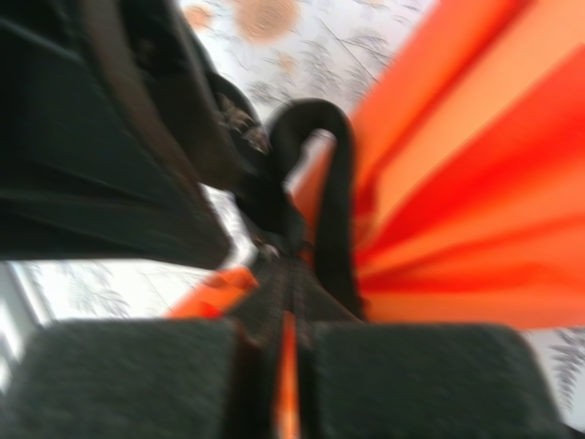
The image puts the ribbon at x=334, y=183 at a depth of 0.168 m.
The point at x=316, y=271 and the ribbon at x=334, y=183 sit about 0.042 m from each other.
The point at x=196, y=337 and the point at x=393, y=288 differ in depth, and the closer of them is the point at x=196, y=337.
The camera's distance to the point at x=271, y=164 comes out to 0.178 m.
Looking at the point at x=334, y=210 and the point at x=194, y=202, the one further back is the point at x=334, y=210.
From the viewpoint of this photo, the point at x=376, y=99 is 0.175 m away.
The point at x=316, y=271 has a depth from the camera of 0.166 m.
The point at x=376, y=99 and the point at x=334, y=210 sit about 0.059 m from each other.
